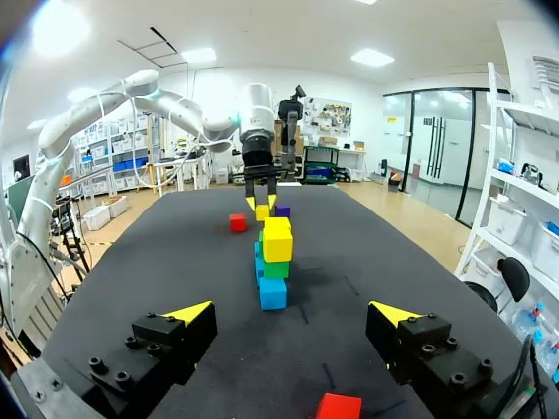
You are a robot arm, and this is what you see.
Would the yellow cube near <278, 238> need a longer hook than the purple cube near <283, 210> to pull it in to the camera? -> No
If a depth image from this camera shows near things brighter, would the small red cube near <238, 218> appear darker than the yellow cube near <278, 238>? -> Yes
